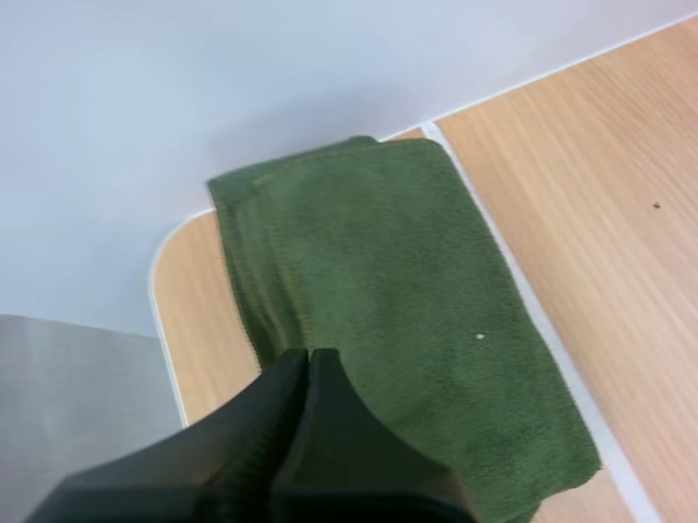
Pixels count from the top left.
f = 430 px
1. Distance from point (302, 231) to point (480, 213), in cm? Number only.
11.1
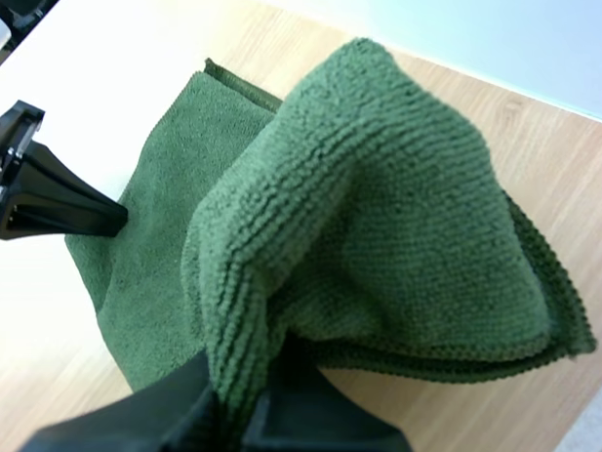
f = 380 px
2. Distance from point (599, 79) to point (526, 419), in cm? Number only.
17.6
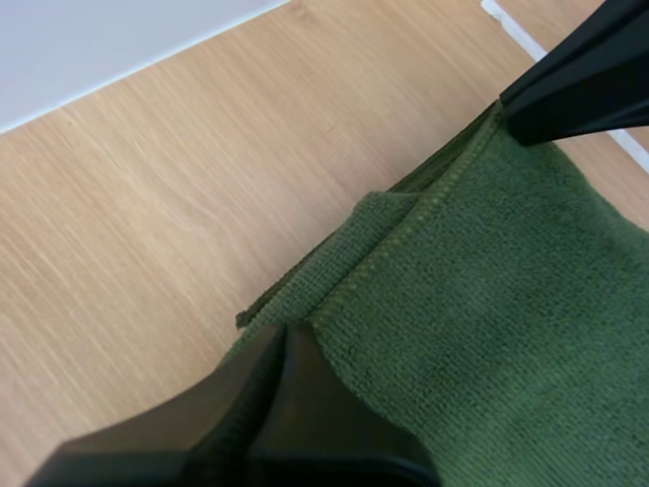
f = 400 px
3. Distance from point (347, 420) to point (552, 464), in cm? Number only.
11.9
